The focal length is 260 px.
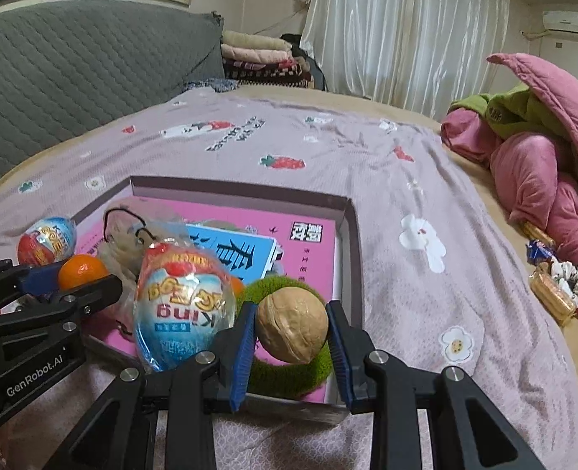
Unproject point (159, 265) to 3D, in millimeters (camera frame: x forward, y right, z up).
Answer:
(112, -63, -14)

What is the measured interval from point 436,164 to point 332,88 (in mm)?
2231

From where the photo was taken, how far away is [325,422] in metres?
0.117

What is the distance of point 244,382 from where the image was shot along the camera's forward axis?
0.079 metres

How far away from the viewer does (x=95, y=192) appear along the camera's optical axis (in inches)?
12.20

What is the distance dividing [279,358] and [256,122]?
61.9cm

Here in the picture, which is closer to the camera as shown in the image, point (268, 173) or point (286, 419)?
point (286, 419)

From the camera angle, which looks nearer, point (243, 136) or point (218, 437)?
point (218, 437)

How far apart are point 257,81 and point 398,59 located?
152.5 cm

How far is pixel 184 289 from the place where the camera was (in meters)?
0.104

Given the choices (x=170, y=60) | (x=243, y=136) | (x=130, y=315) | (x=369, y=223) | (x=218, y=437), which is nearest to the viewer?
(x=218, y=437)

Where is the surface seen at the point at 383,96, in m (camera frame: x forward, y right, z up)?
(2.270, 0.970, 1.452)

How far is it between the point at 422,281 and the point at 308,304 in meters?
0.161

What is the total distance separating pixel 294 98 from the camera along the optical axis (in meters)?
1.023

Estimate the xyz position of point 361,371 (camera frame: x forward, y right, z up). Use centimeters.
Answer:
(7.1, 2.3, -4.3)

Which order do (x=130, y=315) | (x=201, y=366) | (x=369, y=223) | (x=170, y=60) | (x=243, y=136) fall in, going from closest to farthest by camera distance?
(x=201, y=366)
(x=130, y=315)
(x=369, y=223)
(x=243, y=136)
(x=170, y=60)

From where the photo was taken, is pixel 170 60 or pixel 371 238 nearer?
pixel 371 238

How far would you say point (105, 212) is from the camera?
6.75 inches

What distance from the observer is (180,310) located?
0.099m

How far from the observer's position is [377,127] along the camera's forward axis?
69.4 cm

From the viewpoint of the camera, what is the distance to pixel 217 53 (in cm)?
143.6

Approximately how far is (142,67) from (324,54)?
1.928 meters

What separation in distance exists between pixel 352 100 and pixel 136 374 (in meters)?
1.432
